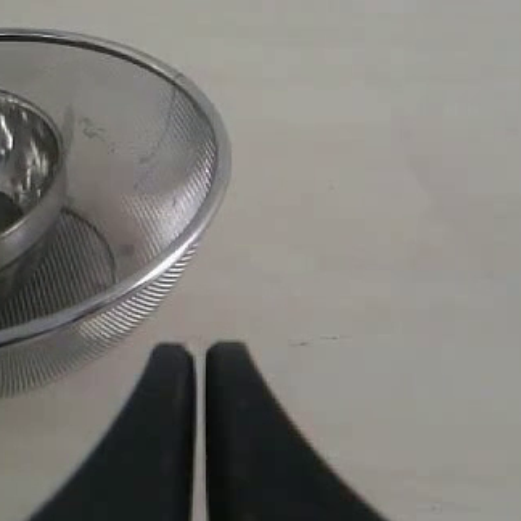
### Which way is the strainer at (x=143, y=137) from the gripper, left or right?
left

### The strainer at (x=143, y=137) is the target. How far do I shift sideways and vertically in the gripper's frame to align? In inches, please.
left by 1.1 in, down by 1.3 in

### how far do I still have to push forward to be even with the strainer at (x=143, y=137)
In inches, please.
around 9.6 in

